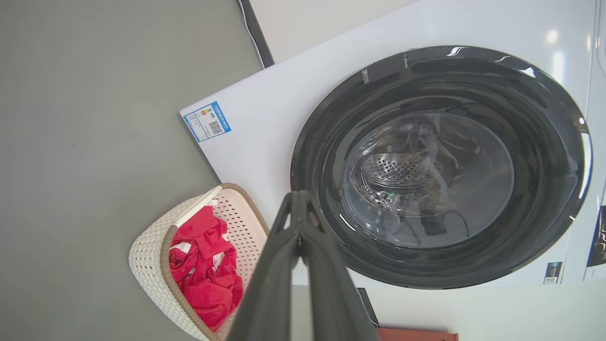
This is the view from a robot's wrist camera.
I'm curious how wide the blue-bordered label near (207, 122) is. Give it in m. 0.063
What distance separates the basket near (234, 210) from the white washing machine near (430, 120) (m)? 0.422
